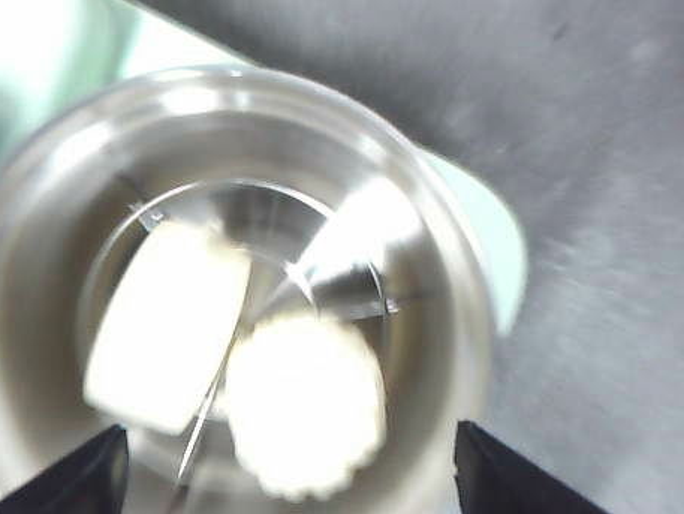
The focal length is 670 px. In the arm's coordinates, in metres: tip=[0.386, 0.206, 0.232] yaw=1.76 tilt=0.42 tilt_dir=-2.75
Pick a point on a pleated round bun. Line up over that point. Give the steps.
Pleated round bun: pixel (307, 403)
Going straight down, the gripper lands at: (314, 393)
Error right in the picture ≈ -0.002 m
Error up in the picture ≈ -0.003 m
Picture right, in the arm's axes = (cos(yaw), sin(yaw)) = (cos(1.76), sin(1.76)) = (-0.188, 0.982)
Picture up, in the arm's axes = (-sin(yaw), cos(yaw)) = (-0.982, -0.188)
Move = error right × picture right + error up × picture up = -0.002 × (-0.188, 0.982) + (-0.003) × (-0.982, -0.188) = (0.003, -0.001) m
Target = tip + move = (0.386, 0.206) + (0.003, -0.001) = (0.389, 0.205) m
Length of the move = √(0.003² + (-0.001)²) = 0.003 m
Lined up already (within 0.02 m)? 0.003 < 0.02, so yes
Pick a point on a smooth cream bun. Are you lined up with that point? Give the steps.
Smooth cream bun: pixel (168, 322)
Going straight down, the gripper lands at: (314, 393)
Error right in the picture ≈ -0.043 m
Error up in the picture ≈ 0.020 m
Picture right, in the arm's axes = (cos(yaw), sin(yaw)) = (cos(1.76), sin(1.76)) = (-0.188, 0.982)
Picture up, in the arm's axes = (-sin(yaw), cos(yaw)) = (-0.982, -0.188)
Move = error right × picture right + error up × picture up = -0.043 × (-0.188, 0.982) + 0.020 × (-0.982, -0.188) = (-0.012, -0.046) m
Target = tip + move = (0.386, 0.206) + (-0.012, -0.046) = (0.374, 0.160) m
Length of the move = √((-0.012)² + (-0.046)²) = 0.048 m
Lined up (within 0.02 m)? 0.048 ≥ 0.02, so no
